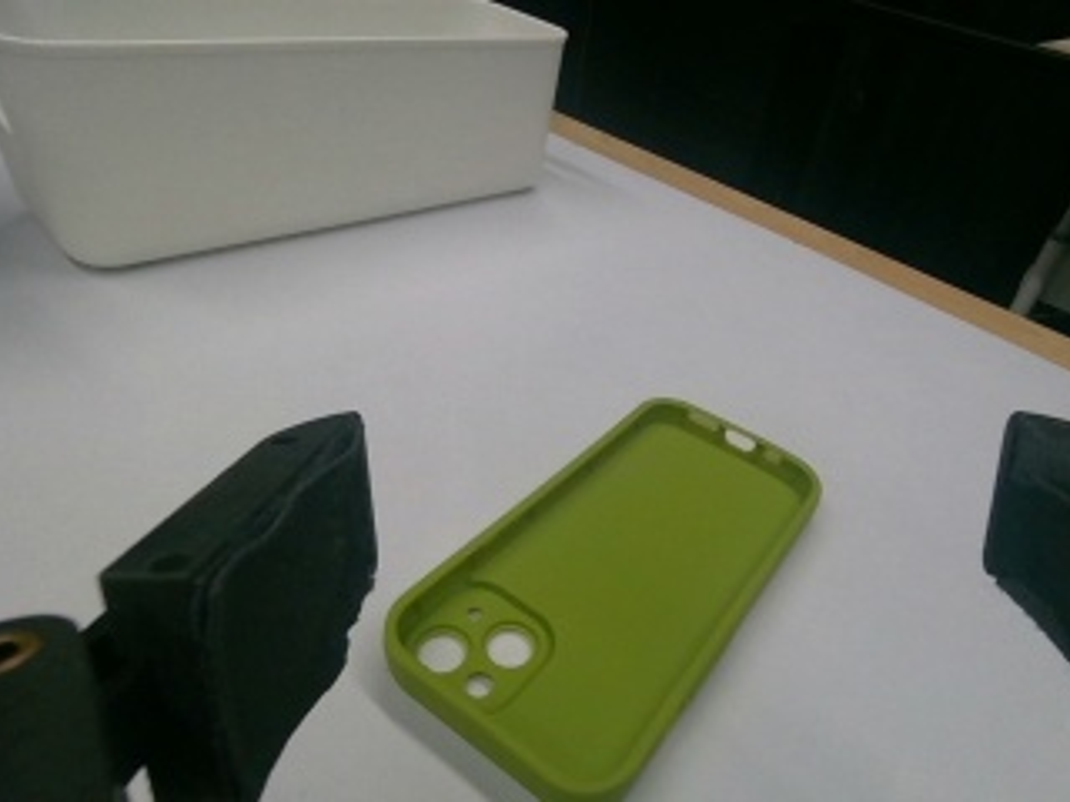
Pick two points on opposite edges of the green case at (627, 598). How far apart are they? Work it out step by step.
Actual size ≈ 7.6 cm
Edge pixels: (507, 514), (715, 660)
Size in the image = √((715 − 507)² + (660 − 514)²) = 254 px
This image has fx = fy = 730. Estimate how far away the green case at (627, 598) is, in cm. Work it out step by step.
Depth = focal length × actual size / size in the image = 730 × 7.6 / 254 = 21.8 cm
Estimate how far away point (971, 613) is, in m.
0.239
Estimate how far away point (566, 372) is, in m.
0.312
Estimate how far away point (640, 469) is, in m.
0.267
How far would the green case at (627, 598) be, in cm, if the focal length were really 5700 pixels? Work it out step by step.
Depth = focal length × actual size / size in the image = 5700 × 7.6 / 254 = 170.6 cm
